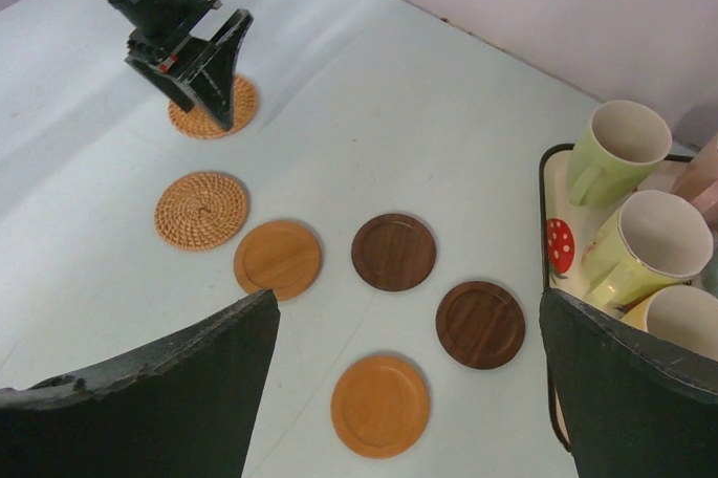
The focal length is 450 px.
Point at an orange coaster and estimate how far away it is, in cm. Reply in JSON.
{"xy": [378, 406], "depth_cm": 41.3}
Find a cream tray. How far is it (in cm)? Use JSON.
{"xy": [558, 244], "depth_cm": 49.5}
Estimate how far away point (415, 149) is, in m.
0.55
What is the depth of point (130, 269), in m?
0.46
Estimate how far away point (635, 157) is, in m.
0.47
